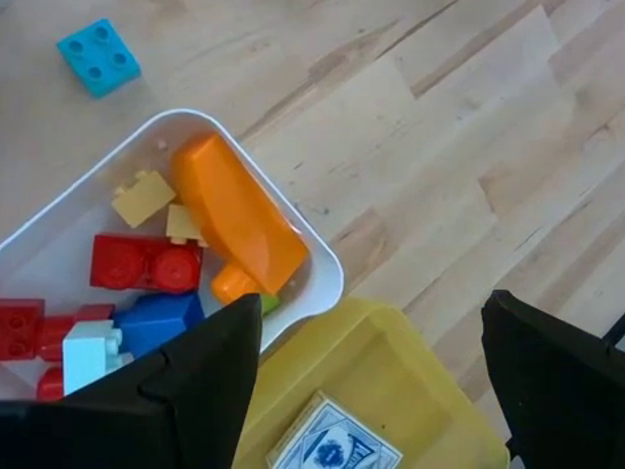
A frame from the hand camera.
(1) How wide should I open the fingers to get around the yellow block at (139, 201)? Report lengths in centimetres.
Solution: 1.9 centimetres
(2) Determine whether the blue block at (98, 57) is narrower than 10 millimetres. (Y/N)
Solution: N
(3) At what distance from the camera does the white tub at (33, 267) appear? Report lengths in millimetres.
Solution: 257 millimetres
